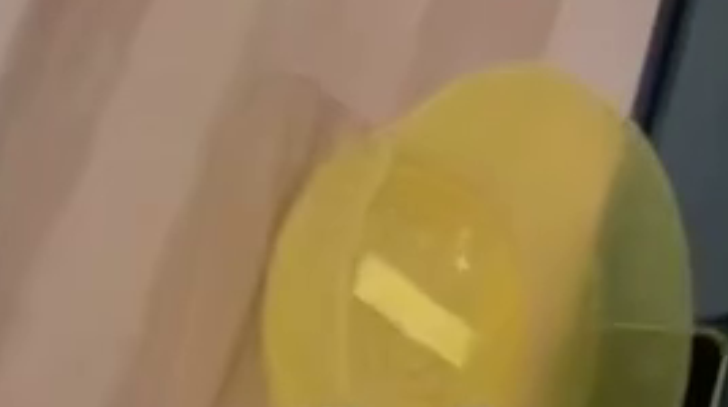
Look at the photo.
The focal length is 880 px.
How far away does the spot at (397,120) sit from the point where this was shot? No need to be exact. 25 centimeters
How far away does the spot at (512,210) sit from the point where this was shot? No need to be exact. 26 centimeters
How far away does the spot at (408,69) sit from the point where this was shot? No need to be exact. 25 centimeters
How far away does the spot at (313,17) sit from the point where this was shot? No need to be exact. 23 centimeters
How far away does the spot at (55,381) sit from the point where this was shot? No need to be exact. 18 centimeters
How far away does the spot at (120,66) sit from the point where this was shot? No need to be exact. 19 centimeters
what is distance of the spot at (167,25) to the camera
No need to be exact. 20 centimeters
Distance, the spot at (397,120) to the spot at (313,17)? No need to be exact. 4 centimeters
